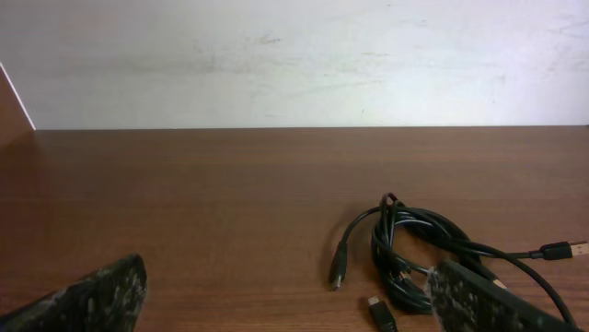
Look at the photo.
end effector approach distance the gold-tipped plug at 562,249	17 cm
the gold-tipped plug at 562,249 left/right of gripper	right
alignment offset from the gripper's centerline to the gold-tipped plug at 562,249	29 cm right and 15 cm down
